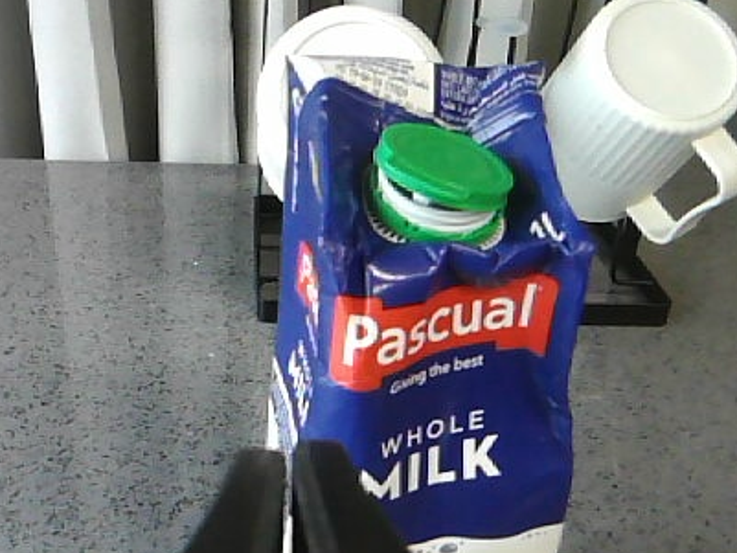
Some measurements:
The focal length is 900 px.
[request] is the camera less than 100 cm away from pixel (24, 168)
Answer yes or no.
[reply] Yes
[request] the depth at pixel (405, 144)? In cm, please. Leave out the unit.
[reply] 19
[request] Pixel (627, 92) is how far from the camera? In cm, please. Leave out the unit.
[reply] 40
